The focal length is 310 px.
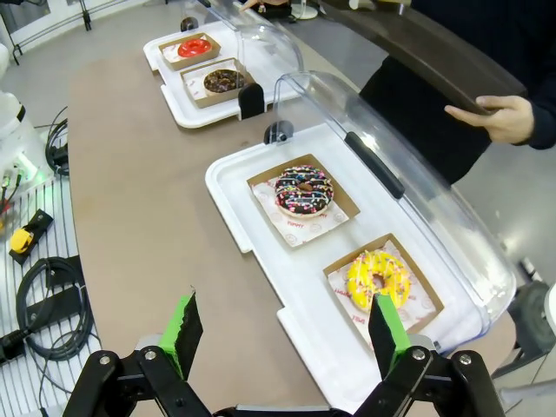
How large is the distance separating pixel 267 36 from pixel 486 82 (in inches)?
15.40

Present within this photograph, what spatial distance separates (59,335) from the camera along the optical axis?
1.662 ft

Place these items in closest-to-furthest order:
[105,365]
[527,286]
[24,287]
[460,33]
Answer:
[105,365] → [460,33] → [24,287] → [527,286]

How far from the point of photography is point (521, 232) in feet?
5.184

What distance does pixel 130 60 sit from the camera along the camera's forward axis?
0.773 meters

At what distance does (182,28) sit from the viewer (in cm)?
80.7

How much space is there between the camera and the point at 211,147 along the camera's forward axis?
586mm

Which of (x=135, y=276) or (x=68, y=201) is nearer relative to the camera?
(x=135, y=276)

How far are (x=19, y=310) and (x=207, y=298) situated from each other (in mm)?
494

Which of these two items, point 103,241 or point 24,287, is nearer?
point 103,241

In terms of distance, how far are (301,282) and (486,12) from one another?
54.4cm

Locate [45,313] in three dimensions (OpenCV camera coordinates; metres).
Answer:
(-0.496, 0.208, 0.516)

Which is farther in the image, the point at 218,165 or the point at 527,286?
the point at 527,286

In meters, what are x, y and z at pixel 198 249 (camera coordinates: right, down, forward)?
(-0.123, 0.053, 0.473)

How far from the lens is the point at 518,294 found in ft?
3.365

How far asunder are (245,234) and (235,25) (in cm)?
39.1

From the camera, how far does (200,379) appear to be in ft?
1.221

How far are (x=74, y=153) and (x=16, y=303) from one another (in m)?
0.374

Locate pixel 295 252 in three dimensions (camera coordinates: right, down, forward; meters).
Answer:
(0.026, 0.055, 0.468)

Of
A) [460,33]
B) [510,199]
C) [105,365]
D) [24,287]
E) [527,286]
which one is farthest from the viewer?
[510,199]

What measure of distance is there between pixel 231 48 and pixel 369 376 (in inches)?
33.07

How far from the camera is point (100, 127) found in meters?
0.618

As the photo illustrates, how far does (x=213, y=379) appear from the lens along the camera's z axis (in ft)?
1.225
